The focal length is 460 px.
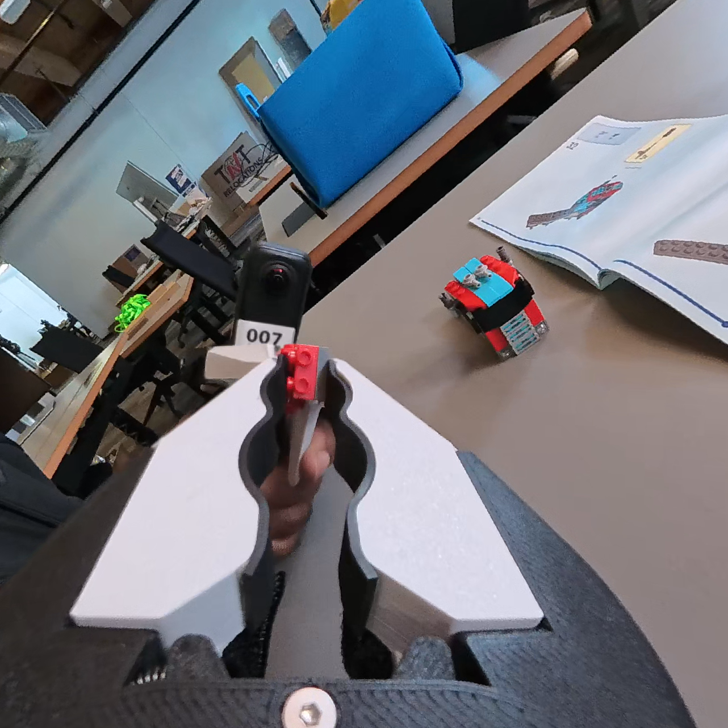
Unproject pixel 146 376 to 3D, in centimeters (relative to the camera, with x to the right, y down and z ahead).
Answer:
(-158.3, 9.6, 310.9)

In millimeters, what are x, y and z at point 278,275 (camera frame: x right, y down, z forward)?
(-59, -56, 297)

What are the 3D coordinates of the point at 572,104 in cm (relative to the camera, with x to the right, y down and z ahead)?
(19.7, -25.2, 50.4)

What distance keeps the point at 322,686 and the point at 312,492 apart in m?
0.208

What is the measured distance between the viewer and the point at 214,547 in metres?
0.069

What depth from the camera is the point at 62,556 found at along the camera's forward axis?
0.064m

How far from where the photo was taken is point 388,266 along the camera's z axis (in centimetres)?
50.6

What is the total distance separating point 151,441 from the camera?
2168 mm

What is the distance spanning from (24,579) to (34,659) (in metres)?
0.014

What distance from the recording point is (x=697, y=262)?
23.6 cm

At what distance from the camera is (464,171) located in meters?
1.108

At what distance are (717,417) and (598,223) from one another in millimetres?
162

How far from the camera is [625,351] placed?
9.74 inches

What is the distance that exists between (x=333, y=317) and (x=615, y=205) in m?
0.269

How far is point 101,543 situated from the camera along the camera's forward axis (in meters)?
0.067

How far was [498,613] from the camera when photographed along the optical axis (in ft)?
0.215
